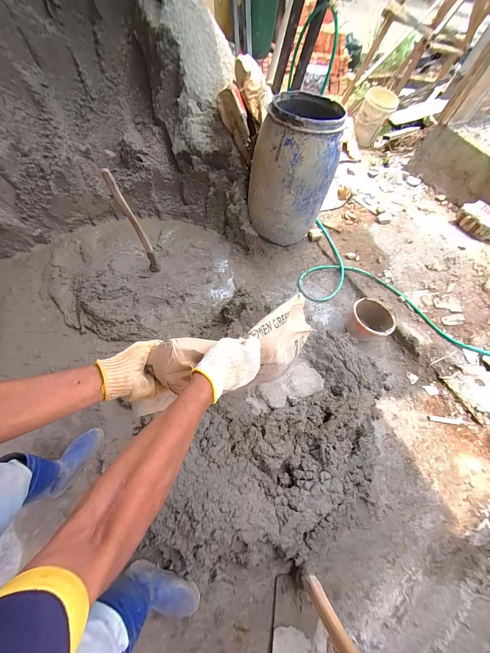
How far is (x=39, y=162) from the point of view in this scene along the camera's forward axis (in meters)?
1.706

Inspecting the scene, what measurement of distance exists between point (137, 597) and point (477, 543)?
133.9 cm

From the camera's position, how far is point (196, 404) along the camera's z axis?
331 millimetres

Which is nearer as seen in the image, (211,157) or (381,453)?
(381,453)

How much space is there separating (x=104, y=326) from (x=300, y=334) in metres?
1.108

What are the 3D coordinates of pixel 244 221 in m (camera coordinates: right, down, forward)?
(-0.001, -0.750, 1.738)

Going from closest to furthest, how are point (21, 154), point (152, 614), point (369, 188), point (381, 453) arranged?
point (152, 614) < point (381, 453) < point (21, 154) < point (369, 188)

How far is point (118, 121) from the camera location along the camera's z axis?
6.498 feet

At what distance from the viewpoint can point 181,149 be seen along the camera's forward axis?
1725 millimetres

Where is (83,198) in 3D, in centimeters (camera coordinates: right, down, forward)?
(-118.8, -94.4, 178.2)

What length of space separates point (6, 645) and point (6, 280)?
6.617 ft

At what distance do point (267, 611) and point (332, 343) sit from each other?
108.6 centimetres

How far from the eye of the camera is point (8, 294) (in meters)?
1.478

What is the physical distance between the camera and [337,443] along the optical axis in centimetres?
101.9

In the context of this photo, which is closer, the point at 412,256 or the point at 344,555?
the point at 344,555

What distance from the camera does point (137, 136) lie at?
1842 mm

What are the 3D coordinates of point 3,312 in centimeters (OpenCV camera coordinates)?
(-137.6, -8.1, 137.8)

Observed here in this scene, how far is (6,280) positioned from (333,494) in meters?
2.165

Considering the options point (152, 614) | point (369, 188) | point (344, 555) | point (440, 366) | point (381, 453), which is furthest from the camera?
point (369, 188)

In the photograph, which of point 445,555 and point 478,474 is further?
point 478,474

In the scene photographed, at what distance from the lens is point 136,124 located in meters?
1.899

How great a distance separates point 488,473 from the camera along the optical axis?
123.1 centimetres

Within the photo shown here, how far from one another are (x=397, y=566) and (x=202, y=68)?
117.22 inches
